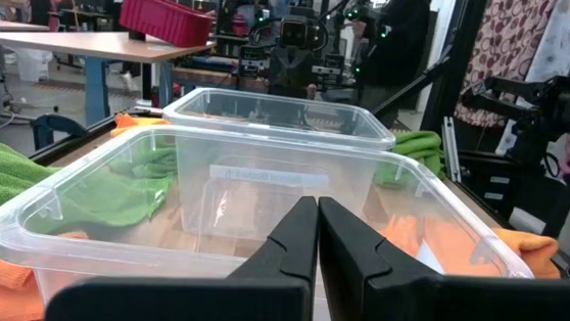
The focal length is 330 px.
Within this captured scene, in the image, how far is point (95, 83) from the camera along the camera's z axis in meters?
1.637

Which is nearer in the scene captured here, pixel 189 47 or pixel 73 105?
pixel 189 47

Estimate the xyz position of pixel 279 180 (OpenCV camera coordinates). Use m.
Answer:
(-0.005, 0.018, 0.303)

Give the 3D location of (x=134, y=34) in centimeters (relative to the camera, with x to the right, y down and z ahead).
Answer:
(-83.8, -70.2, 183.1)

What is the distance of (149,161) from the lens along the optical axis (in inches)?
11.54

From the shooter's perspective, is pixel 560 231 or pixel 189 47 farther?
pixel 560 231

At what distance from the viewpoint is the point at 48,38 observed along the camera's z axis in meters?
1.453

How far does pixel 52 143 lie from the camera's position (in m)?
0.581

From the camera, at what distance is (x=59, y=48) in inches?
51.70

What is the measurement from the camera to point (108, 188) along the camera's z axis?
0.781ft

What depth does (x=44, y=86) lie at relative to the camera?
3.819 m

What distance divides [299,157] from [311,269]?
0.242 meters

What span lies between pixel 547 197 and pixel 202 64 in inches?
102.80

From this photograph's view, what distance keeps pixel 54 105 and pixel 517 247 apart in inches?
157.31

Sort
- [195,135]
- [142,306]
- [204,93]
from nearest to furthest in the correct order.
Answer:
[142,306] < [195,135] < [204,93]

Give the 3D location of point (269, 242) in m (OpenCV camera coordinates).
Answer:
(-0.003, 0.018, 0.073)

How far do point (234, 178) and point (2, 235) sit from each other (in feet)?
0.591

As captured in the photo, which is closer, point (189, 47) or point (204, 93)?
point (204, 93)

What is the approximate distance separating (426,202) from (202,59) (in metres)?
1.785

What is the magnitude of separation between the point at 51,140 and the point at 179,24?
49.95 inches

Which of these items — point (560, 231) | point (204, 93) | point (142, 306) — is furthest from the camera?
point (560, 231)

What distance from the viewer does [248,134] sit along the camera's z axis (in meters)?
0.302

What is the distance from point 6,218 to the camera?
6.05 inches
